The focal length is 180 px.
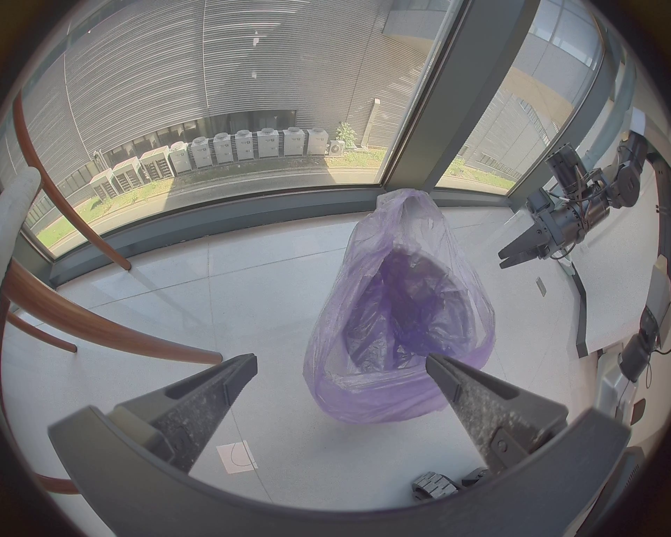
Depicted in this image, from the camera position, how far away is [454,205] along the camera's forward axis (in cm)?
81.5

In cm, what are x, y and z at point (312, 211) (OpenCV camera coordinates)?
(-6.8, -17.7, 54.4)

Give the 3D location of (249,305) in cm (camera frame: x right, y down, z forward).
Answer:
(-20.0, 8.5, 39.7)

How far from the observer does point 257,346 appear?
35.8 cm

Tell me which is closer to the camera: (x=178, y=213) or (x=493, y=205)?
(x=178, y=213)

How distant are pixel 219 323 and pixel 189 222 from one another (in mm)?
291

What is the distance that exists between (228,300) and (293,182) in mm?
393

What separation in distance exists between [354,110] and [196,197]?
1.678ft

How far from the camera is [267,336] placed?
14.71 inches

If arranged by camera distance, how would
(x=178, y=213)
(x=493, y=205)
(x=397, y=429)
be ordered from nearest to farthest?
(x=397, y=429), (x=178, y=213), (x=493, y=205)

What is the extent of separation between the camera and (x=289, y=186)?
0.536 m

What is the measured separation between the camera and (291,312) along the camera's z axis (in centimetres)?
41.2

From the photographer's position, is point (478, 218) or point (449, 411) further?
point (478, 218)

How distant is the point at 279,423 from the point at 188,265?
441mm

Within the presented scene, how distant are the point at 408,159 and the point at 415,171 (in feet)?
0.155

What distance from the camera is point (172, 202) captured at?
0.401 meters

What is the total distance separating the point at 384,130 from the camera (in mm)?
465

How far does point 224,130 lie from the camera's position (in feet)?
1.088

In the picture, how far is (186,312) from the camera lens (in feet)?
1.150

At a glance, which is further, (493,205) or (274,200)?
(493,205)

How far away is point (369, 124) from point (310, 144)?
184 mm

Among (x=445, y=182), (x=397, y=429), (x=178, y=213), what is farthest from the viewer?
(x=445, y=182)

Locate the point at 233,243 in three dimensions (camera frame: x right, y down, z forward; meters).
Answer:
(-0.280, -0.069, 0.463)
